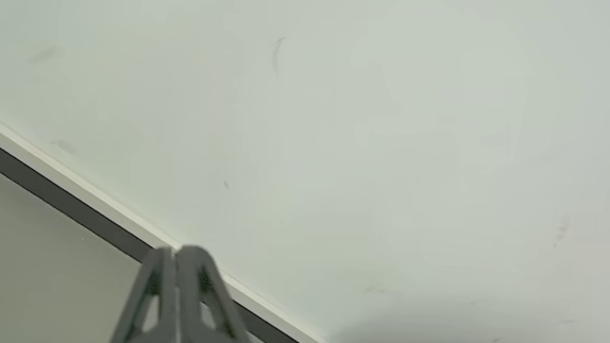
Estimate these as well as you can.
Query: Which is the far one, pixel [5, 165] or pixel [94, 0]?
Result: pixel [5, 165]
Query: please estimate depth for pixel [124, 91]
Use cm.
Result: 61.6
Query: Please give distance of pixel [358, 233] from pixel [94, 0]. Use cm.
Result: 45.6
